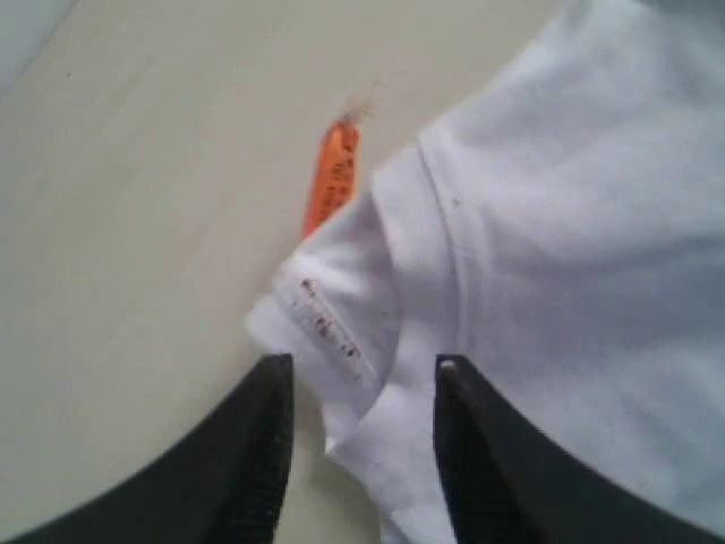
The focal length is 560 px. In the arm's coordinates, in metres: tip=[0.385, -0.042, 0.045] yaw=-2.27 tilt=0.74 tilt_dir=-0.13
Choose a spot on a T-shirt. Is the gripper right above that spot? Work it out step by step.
T-shirt: pixel (562, 303)
Going straight down, the gripper lands at: (461, 394)
Error right in the image ≈ 0.033 m
Error up in the image ≈ 0.028 m
Image right, in the arm's axes = (cos(yaw), sin(yaw)) = (cos(-2.27), sin(-2.27)) = (-0.644, -0.765)
Image up, in the arm's axes = (-sin(yaw), cos(yaw)) = (0.765, -0.644)
Move = error right × image right + error up × image up = 0.033 × (-0.644, -0.765) + 0.028 × (0.765, -0.644) = (0.000, -0.043) m
New position = tip + move = (0.385, -0.042) + (0.000, -0.043) = (0.385, -0.085) m
Length of the move = √(0.000² + (-0.043)²) = 0.043 m
Lined up (within 0.02 m)? 0.043 ≥ 0.02, so no
